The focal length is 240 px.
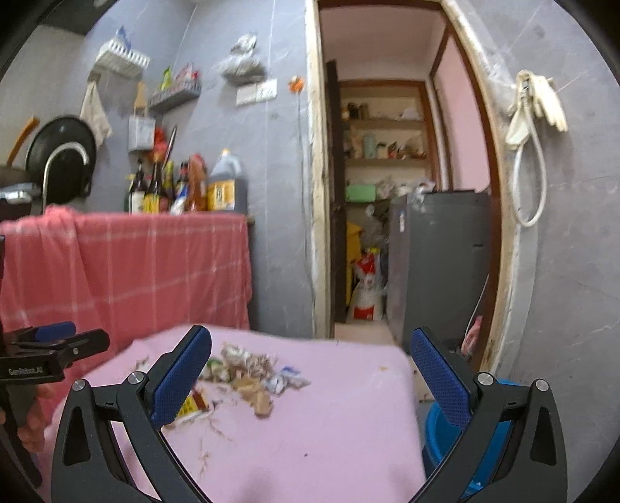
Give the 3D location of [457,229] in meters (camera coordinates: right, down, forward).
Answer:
(0.727, -0.139, 0.983)

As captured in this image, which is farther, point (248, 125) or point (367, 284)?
point (367, 284)

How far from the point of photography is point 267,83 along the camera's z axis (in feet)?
2.373

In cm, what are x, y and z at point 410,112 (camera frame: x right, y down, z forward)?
(92.4, -131.0, 169.2)

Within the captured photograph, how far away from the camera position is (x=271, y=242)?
812 mm

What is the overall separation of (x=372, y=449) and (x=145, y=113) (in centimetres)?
123.2

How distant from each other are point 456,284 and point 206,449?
3.941 ft

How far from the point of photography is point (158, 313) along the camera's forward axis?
413 mm

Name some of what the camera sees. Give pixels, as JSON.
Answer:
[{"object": "blue bucket", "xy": [446, 430]}]

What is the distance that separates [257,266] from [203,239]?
31.2cm

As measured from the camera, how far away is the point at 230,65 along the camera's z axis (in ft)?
2.170

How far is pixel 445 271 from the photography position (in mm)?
1022

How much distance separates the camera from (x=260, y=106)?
0.749 m

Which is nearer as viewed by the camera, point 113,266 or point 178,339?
point 113,266

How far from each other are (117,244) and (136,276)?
0.247ft

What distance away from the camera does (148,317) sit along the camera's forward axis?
0.387m

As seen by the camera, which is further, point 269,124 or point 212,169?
point 212,169

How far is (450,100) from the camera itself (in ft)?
4.027
